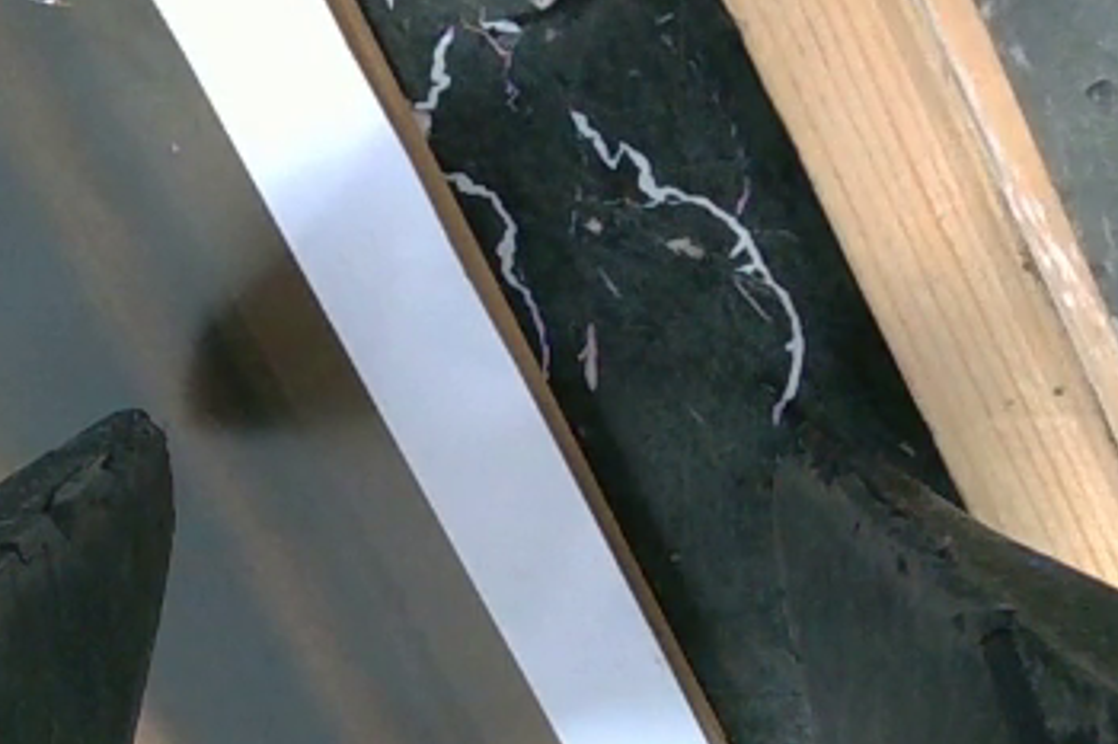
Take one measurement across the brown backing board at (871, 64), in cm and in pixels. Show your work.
True size ≈ 2.1 cm
Edge pixels: (780, 107), (980, 14)
Size in the image = sqrt((980 - 780)^2 + (107 - 14)^2) = 221 px
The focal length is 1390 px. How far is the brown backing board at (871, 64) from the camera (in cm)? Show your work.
Depth = focal length * true size / size in the image = 1390 * 2.1 / 221 = 13.2 cm
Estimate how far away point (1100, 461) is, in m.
0.143
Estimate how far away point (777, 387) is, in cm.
14.9
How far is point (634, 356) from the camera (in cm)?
15.0
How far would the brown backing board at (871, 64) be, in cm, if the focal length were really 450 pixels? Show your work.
Depth = focal length * true size / size in the image = 450 * 2.1 / 221 = 4.3 cm
